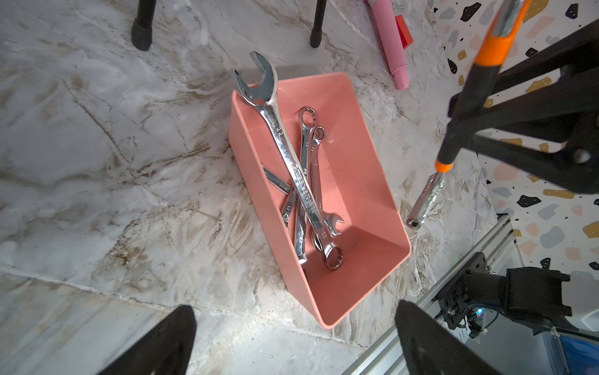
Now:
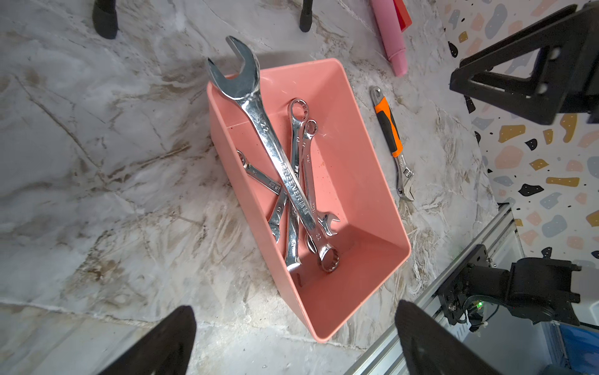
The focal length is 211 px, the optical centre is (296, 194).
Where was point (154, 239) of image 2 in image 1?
[175, 230]
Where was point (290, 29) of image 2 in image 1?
[301, 45]
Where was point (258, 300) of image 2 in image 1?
[266, 292]
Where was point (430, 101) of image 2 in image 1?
[430, 113]
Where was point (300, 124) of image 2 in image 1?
[310, 130]
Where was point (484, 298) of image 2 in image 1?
[484, 305]
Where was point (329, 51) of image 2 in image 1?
[336, 65]
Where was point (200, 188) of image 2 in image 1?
[217, 185]
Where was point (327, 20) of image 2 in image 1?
[335, 37]
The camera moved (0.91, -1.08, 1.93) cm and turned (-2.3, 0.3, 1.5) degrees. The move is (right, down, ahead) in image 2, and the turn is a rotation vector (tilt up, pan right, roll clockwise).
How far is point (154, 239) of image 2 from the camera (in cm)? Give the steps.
Same point in image 1: (175, 230)
Lens distortion: small
Corrected for the turn = (175, 230) rotated by (2.3, -0.3, -1.5) degrees = (175, 225)
Parallax in x = 175 - 154 = 21 px
Pixels from centre = 175 - 296 = -121 px
Depth = (focal length × move right - pixels from centre × move ahead) / parallax = (211 × 0.91 - (-121) × 1.93) / 21 = (192.01 - (-233.53)) / 21 = 425.54 / 21 = 20.3 cm
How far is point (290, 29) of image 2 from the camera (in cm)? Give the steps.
Same point in image 1: (301, 45)
Lens distortion: small, but non-square pixels can throw off triangulation
Estimated depth ≈ 30.7 cm
